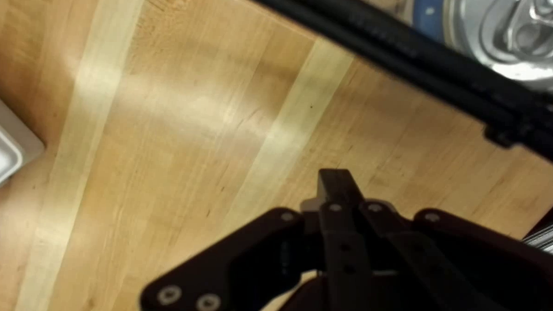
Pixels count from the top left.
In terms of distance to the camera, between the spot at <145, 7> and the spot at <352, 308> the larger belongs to the spot at <145, 7>.
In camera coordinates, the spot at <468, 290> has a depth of 78 mm.
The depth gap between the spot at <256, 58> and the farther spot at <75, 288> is 75 mm.
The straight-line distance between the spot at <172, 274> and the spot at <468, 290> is 73 mm.
